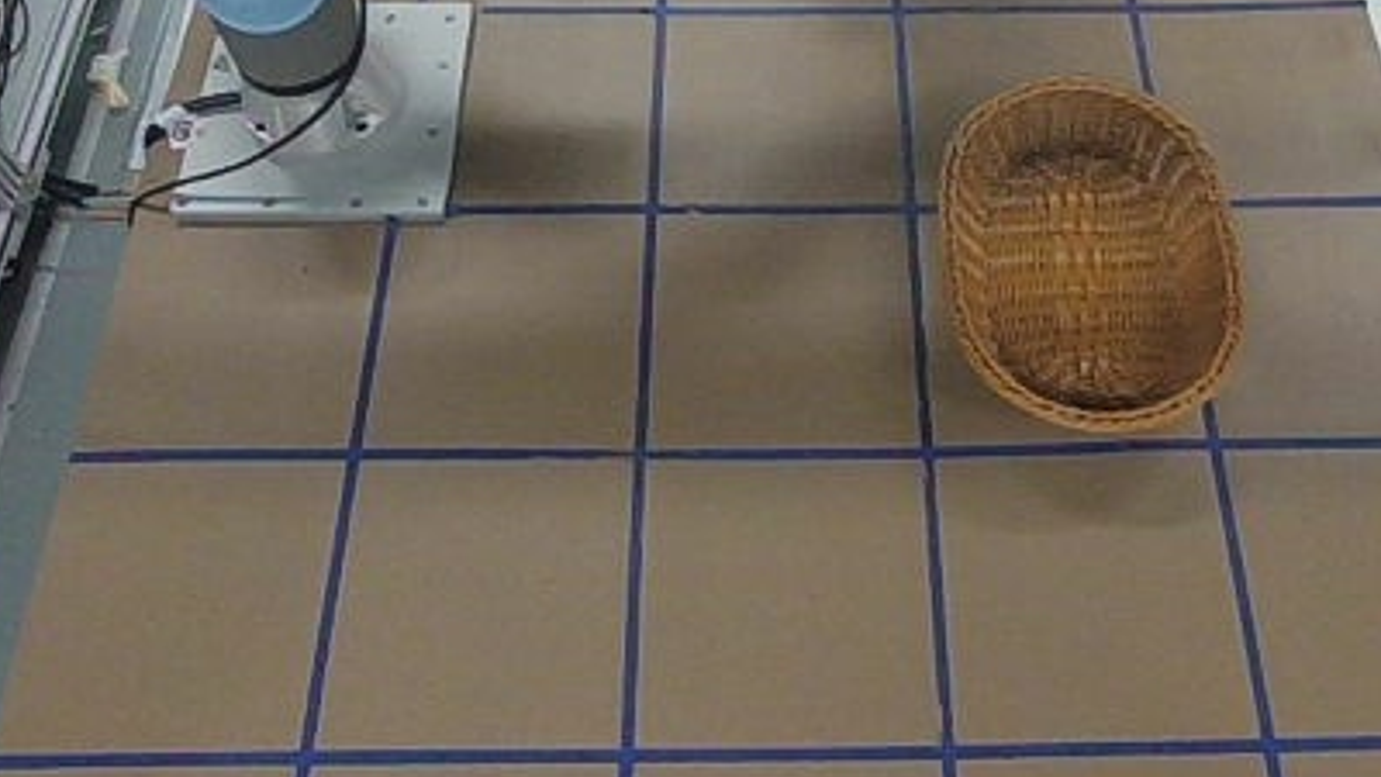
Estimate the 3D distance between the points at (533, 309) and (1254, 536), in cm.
63.6
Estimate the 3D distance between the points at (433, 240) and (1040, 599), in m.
0.618
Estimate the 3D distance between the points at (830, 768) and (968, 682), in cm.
12.4
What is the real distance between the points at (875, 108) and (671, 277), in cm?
26.5
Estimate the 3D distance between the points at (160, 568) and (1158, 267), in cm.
87.0
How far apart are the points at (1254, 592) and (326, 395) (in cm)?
77.9
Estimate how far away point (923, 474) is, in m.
1.053
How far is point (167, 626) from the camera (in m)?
0.994
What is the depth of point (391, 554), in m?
1.025
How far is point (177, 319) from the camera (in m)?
1.122
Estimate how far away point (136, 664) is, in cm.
97.9
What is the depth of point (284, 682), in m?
0.974
